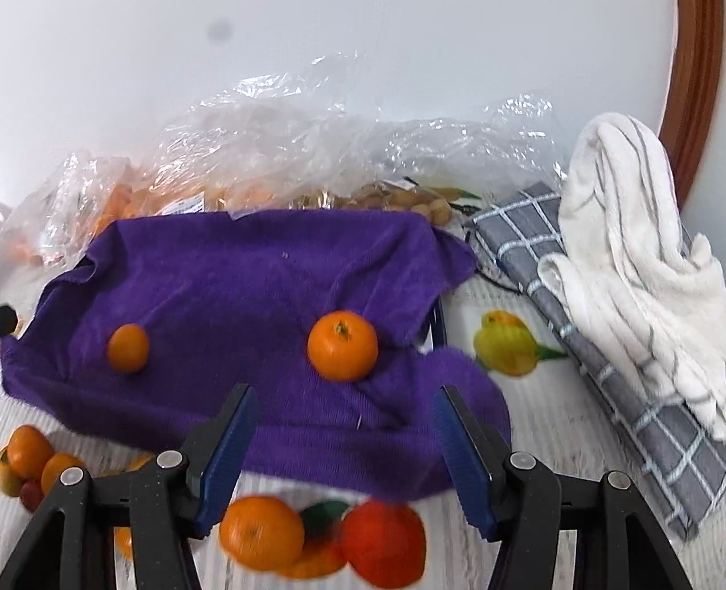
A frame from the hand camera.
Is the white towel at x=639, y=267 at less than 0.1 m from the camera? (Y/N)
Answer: N
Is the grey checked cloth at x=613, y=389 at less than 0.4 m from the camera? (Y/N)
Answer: Y
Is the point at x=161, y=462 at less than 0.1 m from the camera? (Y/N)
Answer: Y
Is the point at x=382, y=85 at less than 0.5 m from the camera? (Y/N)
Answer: Y
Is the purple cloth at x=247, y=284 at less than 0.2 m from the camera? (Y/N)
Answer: N
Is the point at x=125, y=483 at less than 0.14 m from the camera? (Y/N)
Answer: Y
